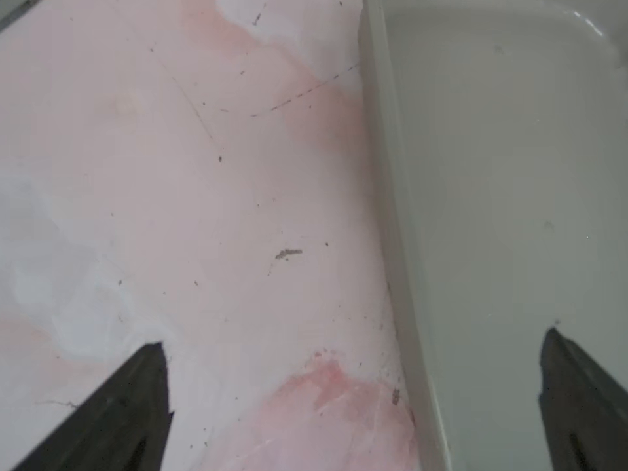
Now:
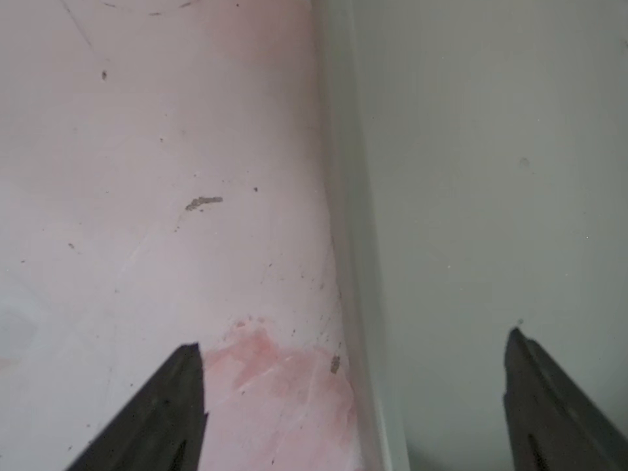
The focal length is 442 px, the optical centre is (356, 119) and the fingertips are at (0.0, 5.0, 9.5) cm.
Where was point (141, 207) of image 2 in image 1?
[243, 256]
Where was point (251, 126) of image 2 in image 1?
[322, 195]
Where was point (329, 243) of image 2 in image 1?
[386, 290]
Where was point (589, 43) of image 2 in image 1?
[597, 125]
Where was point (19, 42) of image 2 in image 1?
[166, 138]
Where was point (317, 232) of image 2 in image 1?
[376, 280]
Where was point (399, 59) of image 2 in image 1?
[435, 142]
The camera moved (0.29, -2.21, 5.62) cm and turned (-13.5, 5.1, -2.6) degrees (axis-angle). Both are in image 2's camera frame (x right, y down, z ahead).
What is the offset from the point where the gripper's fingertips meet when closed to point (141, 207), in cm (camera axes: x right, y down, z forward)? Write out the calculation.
Match in image 1: (243, 256)
Lens distortion: small, but non-square pixels can throw off triangulation
Estimated depth ≈ 16.2 cm
Right of the camera ≈ -7.9 cm
Down from the camera ≈ 3.0 cm
From the fingertips = (right, down, depth) - fingertips = (-7.9, 3.0, 16.2) - (0.0, 5.0, 9.5) = (-7.9, -2.0, 6.7) cm
Would closing now pinch that exact spot? no
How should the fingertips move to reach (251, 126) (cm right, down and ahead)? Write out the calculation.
Match in image 1: (322, 195)
Lens distortion: small, but non-square pixels can throw off triangulation
Estimated depth ≈ 18.4 cm
Right of the camera = (x - centre x) · depth / focal length = (251 - 356) · 18.4 / 442 = -4.4 cm
Down from the camera = (y - centre y) · depth / focal length = (126 - 119) · 18.4 / 442 = 0.3 cm
From the fingertips = (right, down, depth) - fingertips = (-4.4, 0.3, 18.4) - (0.0, 5.0, 9.5) = (-4.4, -4.7, 8.9) cm
Would closing now pinch that exact spot? no
